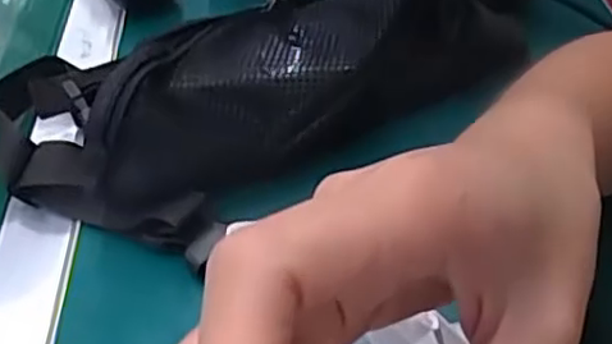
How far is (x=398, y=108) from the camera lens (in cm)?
42.7

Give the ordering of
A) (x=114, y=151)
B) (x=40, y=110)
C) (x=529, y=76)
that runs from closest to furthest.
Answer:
1. (x=529, y=76)
2. (x=114, y=151)
3. (x=40, y=110)

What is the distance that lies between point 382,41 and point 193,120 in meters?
0.11

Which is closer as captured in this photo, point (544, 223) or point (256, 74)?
point (544, 223)

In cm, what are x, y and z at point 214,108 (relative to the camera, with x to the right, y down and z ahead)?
(-4.8, -3.5, 40.5)

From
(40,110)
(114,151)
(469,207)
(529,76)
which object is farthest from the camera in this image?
(40,110)

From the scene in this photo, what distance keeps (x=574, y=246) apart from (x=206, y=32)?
308 mm

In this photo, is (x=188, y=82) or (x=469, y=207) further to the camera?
(x=188, y=82)

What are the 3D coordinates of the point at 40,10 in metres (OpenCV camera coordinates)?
(-0.224, -0.139, 0.661)

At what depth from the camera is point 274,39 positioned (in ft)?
1.40

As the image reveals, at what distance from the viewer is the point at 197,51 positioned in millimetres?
420

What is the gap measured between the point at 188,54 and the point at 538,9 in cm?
22.3

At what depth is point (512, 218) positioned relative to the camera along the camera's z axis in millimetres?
144

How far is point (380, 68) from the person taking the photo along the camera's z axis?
0.41 m

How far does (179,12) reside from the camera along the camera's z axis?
0.57 metres

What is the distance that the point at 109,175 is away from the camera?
39.7 cm

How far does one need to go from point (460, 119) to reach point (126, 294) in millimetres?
212

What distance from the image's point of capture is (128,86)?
39.6 centimetres

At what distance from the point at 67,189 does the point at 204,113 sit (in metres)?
0.08

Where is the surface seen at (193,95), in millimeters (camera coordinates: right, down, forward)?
(-59, -42, 407)

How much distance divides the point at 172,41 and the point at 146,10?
5.73 inches

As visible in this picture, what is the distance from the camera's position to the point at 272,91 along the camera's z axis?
0.41 meters

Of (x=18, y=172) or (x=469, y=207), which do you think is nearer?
(x=469, y=207)
